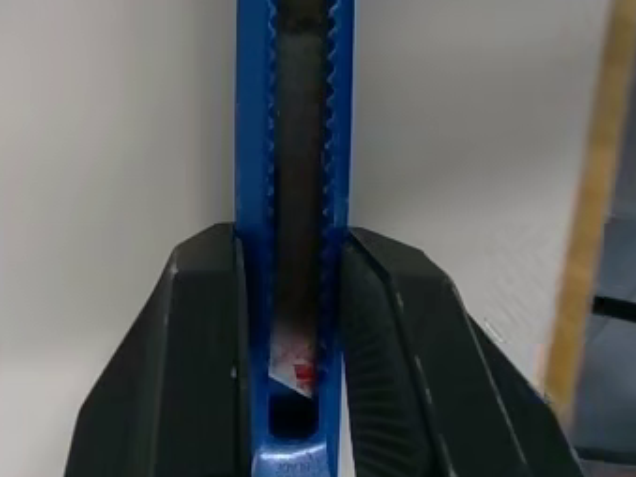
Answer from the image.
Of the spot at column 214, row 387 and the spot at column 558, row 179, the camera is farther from the spot at column 558, row 179.
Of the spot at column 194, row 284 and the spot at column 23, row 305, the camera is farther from the spot at column 23, row 305.
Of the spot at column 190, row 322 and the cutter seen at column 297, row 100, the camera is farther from the cutter seen at column 297, row 100.
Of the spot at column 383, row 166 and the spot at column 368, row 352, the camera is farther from the spot at column 383, row 166.
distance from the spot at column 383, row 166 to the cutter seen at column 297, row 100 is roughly 2.1cm
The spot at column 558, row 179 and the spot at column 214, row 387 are 6.8cm apart.
